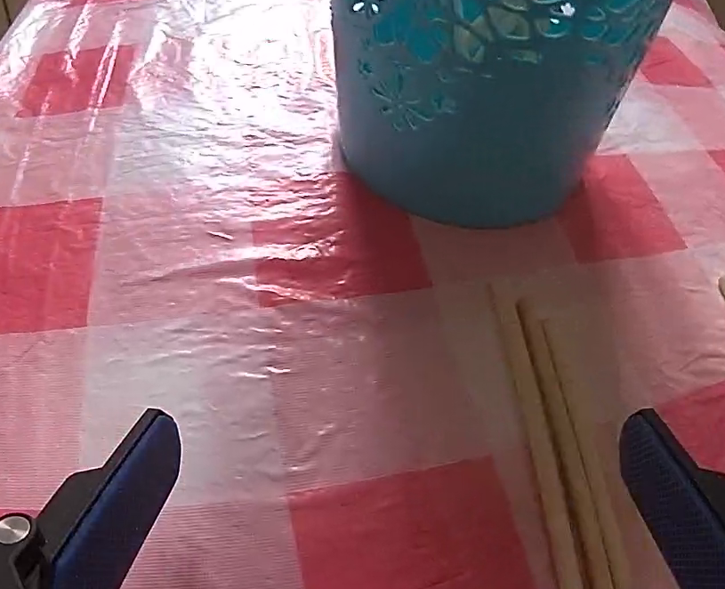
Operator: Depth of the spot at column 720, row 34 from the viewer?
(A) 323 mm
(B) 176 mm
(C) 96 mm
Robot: A
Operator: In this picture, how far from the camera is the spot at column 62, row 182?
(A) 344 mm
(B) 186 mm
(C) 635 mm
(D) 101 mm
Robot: B
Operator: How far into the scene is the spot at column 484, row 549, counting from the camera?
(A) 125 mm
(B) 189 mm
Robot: A
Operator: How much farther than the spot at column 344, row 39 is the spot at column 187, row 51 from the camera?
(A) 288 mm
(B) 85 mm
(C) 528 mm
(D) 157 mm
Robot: B
